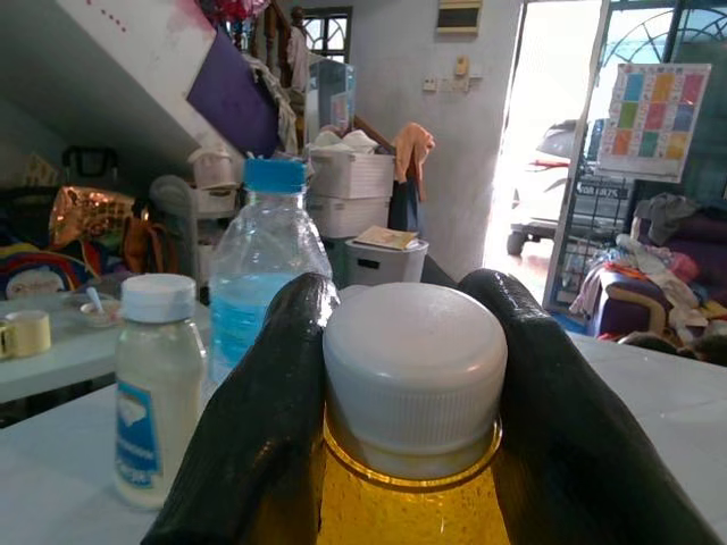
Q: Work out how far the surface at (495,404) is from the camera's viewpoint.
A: 6.7 cm or so.
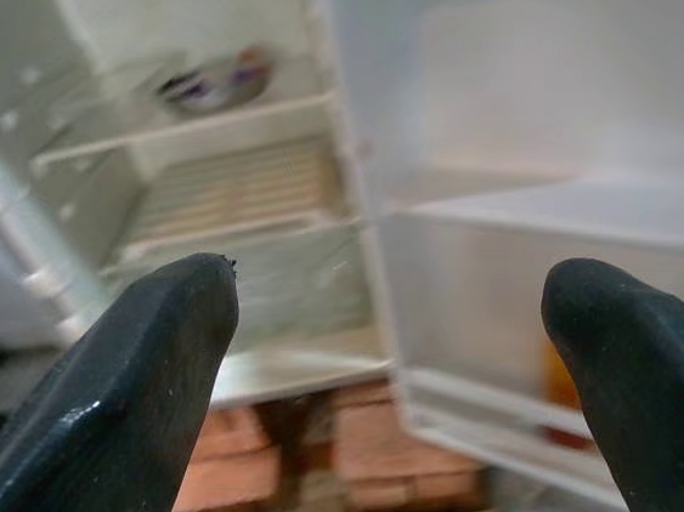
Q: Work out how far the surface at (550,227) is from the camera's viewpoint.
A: 36.5 cm or so.
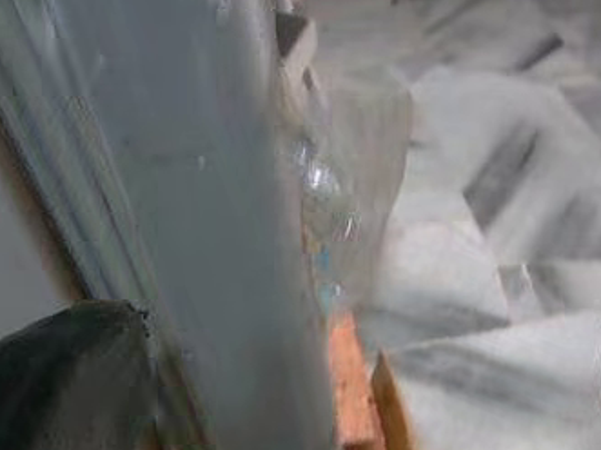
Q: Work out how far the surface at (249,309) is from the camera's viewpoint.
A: 13.7 cm or so.
